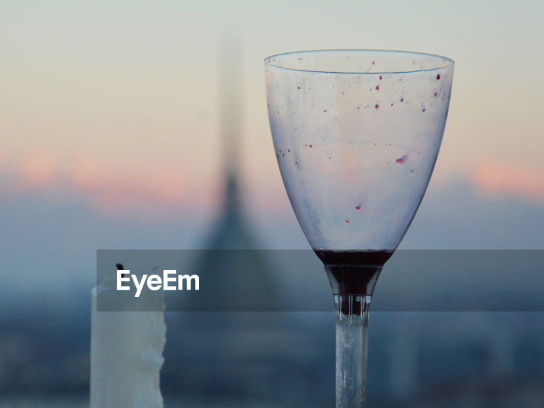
| the rim of wine glass at [444, 60] camera range | 484mm |
| approx. length of the rim of wine glass at [444, 60] | 66mm |
| measured distance the wine glass stem at [351, 366] to the rim of wine glass at [444, 60] | 110mm |
